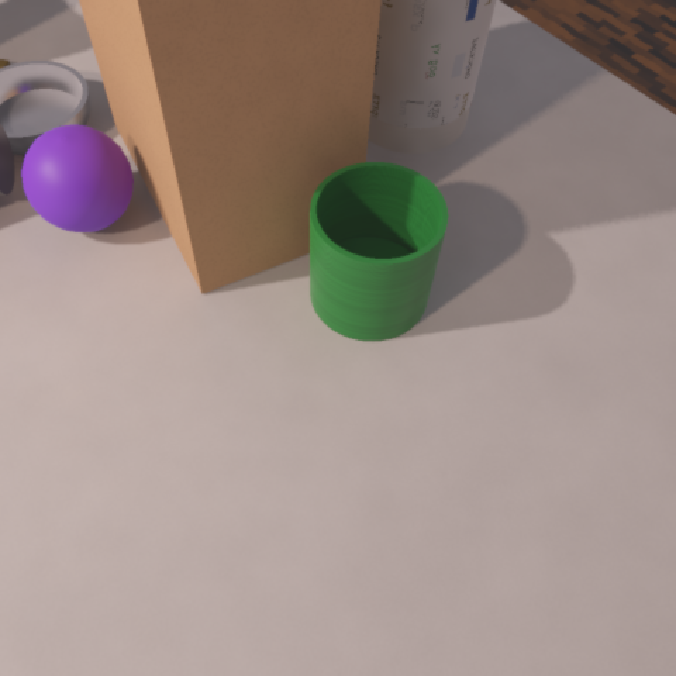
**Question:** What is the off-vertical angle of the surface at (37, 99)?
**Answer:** roughly 90°

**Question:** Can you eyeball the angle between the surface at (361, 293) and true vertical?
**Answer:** roughly 0°

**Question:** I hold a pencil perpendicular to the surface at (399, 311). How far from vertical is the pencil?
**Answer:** roughly 90°

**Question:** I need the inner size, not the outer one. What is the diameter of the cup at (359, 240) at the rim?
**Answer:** roughly 0.04 meters

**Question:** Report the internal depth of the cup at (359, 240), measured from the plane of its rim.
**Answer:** roughly 0.04 meters

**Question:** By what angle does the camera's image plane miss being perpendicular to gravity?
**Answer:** roughly 33°

